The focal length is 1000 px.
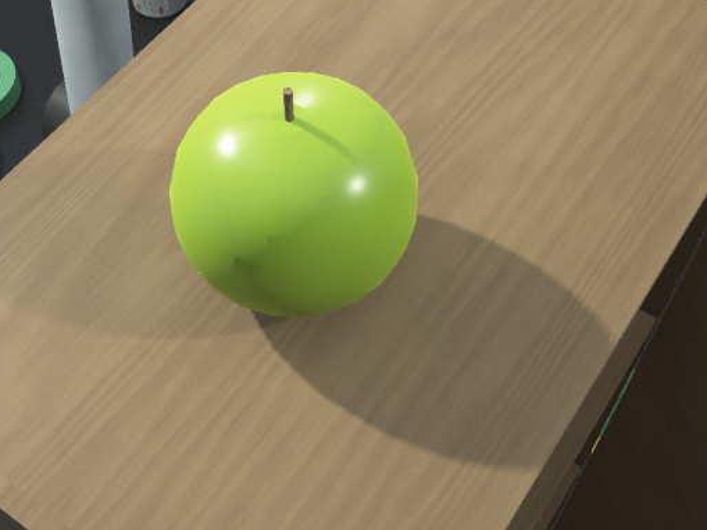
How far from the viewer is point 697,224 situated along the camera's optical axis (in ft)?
1.509

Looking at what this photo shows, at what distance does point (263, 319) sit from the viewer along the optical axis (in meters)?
0.296

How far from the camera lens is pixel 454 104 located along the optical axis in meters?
0.344

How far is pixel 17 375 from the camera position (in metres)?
0.284

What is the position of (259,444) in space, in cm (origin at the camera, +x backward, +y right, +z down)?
(-27.4, -2.6, 4.9)

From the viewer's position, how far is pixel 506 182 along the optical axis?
1.069 feet

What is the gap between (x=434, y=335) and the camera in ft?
0.965

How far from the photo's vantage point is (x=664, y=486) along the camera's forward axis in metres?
0.563

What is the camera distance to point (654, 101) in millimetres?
346

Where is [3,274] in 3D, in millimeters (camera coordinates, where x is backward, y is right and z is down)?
(-304, -108, 3)

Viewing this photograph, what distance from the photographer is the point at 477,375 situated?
0.287m

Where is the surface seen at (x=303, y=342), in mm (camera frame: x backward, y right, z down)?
(-292, -15, 22)
